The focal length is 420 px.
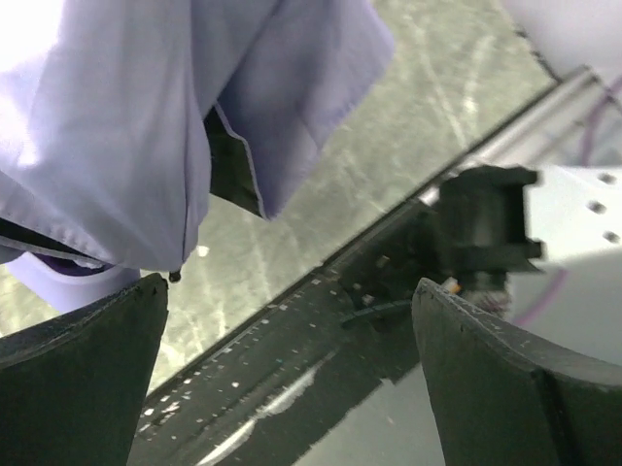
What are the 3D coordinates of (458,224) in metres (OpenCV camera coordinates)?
(0.100, -0.006, 0.287)

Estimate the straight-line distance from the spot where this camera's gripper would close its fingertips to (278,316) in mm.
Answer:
238

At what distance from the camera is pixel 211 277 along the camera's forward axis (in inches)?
14.72

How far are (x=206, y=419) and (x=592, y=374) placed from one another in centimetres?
34.6

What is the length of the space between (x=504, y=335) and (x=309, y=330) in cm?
30.0

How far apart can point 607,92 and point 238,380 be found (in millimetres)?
515

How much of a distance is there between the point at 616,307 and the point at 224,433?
0.423 meters

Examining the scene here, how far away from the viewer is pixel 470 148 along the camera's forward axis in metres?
0.444

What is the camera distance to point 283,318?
37.9 centimetres

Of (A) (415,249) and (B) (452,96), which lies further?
(B) (452,96)

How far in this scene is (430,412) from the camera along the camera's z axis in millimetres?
391

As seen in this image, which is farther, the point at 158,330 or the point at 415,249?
the point at 415,249

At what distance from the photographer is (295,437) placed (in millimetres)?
364

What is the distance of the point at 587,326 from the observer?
0.438 metres

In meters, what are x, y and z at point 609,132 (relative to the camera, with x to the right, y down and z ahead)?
(0.342, -0.115, 0.479)

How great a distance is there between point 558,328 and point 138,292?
0.442m

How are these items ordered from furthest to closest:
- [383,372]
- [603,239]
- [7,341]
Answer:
[383,372], [603,239], [7,341]

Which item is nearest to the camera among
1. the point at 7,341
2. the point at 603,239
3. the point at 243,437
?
the point at 7,341

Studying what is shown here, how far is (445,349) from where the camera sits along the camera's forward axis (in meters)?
0.113

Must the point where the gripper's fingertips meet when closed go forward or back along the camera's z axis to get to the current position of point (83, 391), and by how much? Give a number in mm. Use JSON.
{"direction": "back", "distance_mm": 57}

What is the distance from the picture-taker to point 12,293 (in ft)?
1.119

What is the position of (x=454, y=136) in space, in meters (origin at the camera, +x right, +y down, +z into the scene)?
(0.150, -0.102, 0.442)

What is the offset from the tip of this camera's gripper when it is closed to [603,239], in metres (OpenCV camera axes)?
(0.176, -0.015, 0.093)

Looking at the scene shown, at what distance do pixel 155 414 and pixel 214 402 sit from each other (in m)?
0.049

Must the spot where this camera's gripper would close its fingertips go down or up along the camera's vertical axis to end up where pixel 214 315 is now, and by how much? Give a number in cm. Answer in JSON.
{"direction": "down", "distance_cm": 5.4}

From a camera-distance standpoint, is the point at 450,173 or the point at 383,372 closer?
the point at 383,372

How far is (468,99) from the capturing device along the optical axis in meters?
0.452
